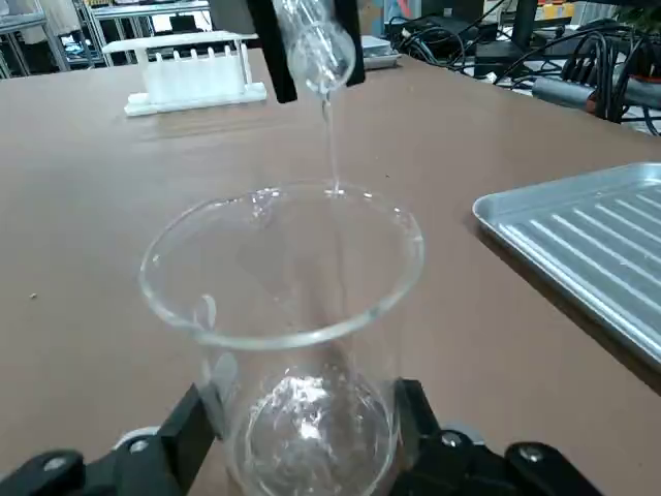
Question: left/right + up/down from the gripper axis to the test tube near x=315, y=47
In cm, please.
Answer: right by 0.2 cm and up by 13.4 cm

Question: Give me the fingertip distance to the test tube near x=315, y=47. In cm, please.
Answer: approximately 13.6 cm

